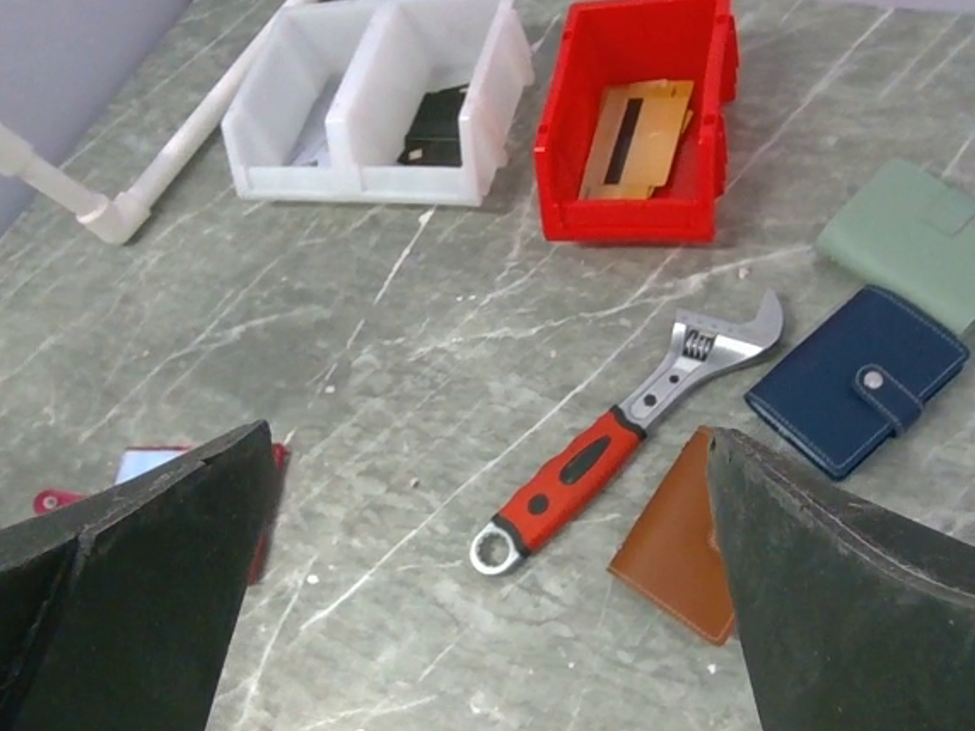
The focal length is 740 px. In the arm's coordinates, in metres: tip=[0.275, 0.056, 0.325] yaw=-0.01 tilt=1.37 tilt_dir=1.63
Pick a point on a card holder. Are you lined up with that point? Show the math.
Card holder: at (840, 395)
Going straight down, the gripper lands at: (692, 636)
Gap right in the image: about 0.101 m
Gap up in the image: about 0.124 m
Image right, in the arm's axes = (cos(yaw), sin(yaw)) = (cos(-0.01), sin(-0.01)) = (1.000, -0.010)
Image up, in the arm's axes = (-sin(yaw), cos(yaw)) = (0.010, 1.000)
Move = gap right * image right + gap up * image up = 0.101 * (1.000, -0.010) + 0.124 * (0.010, 1.000) = (0.102, 0.123) m
Goal = tip + move = (0.275, 0.056) + (0.102, 0.123) = (0.377, 0.179) m
Length of the move = sqrt(0.102^2 + 0.123^2) = 0.160 m
Lined up (within 0.02 m)? 0.160 >= 0.02, so no
